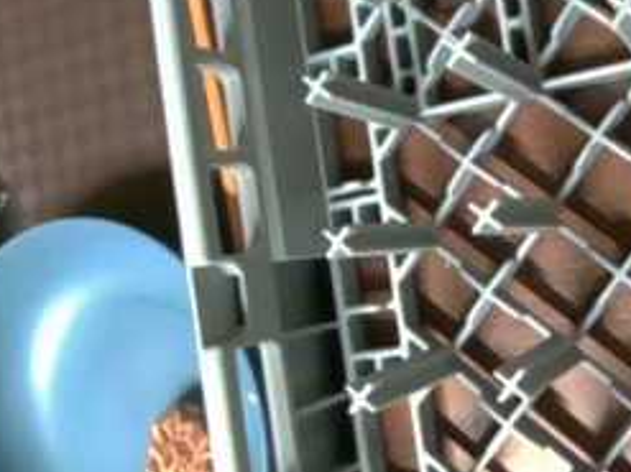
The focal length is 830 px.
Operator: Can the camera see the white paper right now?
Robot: no
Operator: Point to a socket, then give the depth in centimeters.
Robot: The camera can't see the socket from here.
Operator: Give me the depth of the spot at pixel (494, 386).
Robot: 34.5 centimetres
